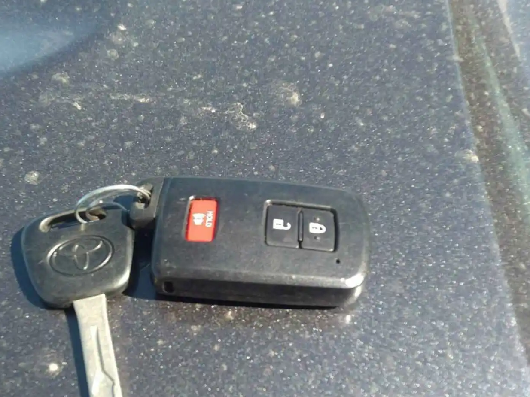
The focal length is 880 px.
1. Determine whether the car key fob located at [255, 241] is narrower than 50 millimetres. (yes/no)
yes
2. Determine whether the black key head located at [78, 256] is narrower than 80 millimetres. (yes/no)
yes
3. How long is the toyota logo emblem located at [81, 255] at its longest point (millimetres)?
Maybe 21 millimetres.
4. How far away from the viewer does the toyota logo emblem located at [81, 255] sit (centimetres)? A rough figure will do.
About 29 centimetres from the camera.
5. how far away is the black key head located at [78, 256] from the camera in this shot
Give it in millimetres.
Around 286 millimetres.
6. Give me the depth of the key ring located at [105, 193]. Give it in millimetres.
Around 290 millimetres.
